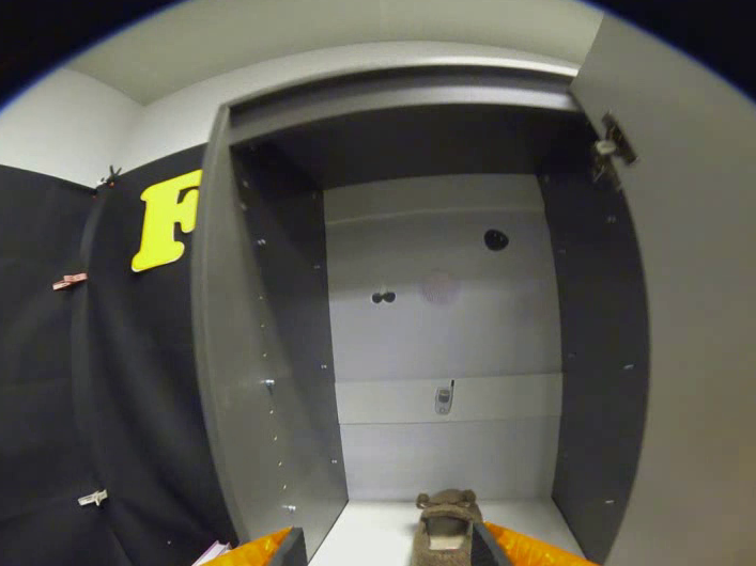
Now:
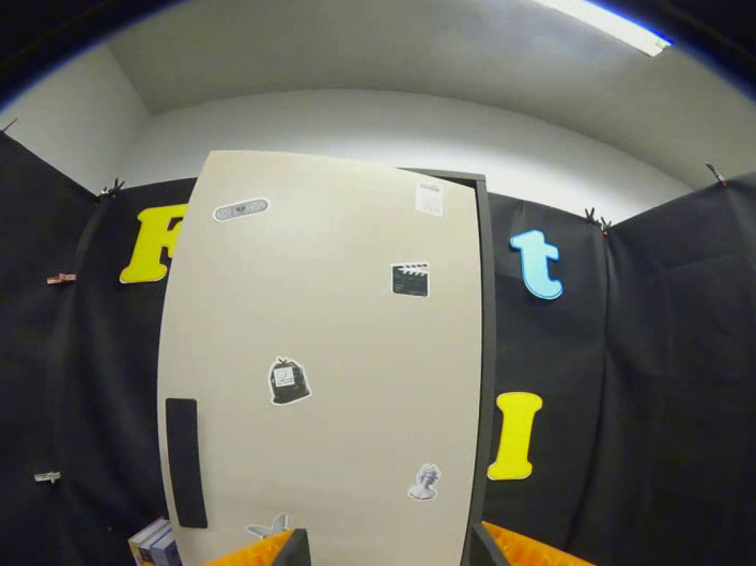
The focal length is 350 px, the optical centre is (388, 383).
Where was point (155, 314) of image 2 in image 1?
[182, 297]
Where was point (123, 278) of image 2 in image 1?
[136, 265]
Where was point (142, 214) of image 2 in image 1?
[146, 193]
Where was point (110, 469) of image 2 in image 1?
[159, 482]
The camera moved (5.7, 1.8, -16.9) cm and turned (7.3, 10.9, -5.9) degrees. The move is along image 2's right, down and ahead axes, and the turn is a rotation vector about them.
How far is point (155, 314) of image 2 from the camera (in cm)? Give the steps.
Match in image 1: (182, 297)
Lens distortion: too large to triangulate
Depth ≈ 71.9 cm
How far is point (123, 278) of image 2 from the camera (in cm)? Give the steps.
Match in image 1: (136, 265)
Lens distortion: too large to triangulate
Depth ≈ 70.1 cm
